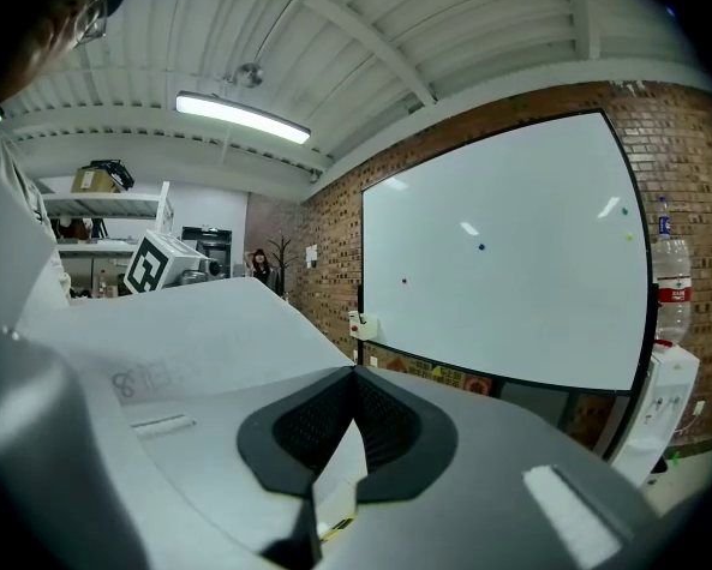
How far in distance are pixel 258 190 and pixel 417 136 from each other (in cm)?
195.4

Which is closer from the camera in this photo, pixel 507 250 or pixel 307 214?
pixel 507 250

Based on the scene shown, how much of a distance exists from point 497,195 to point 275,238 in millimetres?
3242

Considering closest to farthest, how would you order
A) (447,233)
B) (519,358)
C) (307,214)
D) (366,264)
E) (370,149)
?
1. (519,358)
2. (447,233)
3. (366,264)
4. (370,149)
5. (307,214)

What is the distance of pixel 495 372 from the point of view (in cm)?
47.1

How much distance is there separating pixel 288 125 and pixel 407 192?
1221mm

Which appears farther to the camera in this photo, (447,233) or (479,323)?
(447,233)

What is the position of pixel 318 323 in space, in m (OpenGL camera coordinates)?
(-0.456, -0.472, -2.175)

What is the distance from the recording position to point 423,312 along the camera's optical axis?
68.9 centimetres

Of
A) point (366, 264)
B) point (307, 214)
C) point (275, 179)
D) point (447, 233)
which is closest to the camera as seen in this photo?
point (447, 233)

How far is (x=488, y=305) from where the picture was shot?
502 millimetres

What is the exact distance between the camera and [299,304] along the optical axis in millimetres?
2474

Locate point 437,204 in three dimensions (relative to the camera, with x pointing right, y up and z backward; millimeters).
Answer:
(312, 308, -623)

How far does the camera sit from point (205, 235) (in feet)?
11.12

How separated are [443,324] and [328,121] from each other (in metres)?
2.05

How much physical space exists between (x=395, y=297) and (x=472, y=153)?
2.143 ft

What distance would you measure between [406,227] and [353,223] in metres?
1.10

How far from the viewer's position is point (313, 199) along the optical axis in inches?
87.42

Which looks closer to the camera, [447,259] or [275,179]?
[447,259]

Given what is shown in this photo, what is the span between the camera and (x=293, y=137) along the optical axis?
123.6 centimetres

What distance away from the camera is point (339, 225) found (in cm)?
188.7

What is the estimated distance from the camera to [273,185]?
6.474ft

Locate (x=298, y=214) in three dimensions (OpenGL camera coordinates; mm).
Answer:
(-848, 1037, -2490)
